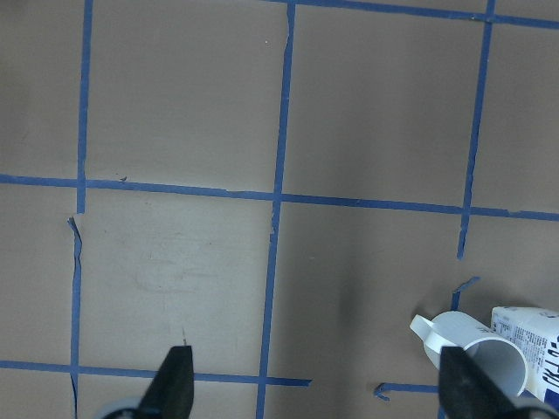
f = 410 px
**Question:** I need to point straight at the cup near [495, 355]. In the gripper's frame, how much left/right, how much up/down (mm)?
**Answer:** The sideways and vertical offset from the gripper's axis to the cup near [495, 355] is 238 mm to the right and 149 mm down.

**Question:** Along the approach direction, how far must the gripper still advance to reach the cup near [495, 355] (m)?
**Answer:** 0.305 m ahead.

